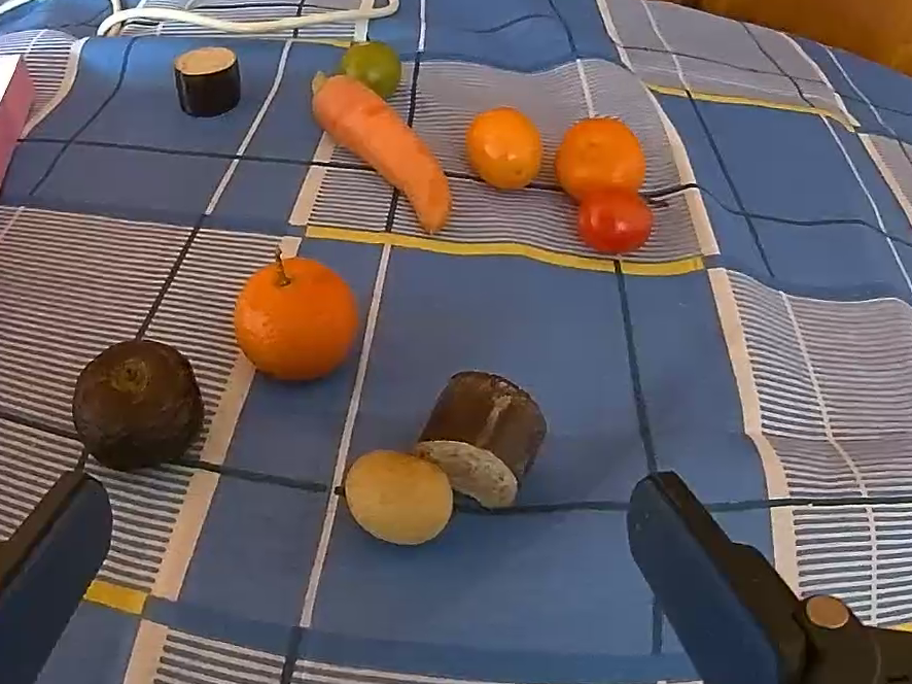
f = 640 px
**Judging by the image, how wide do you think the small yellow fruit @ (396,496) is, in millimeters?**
28 mm

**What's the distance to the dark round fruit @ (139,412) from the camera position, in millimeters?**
168 mm

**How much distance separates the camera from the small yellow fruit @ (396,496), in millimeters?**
153 mm

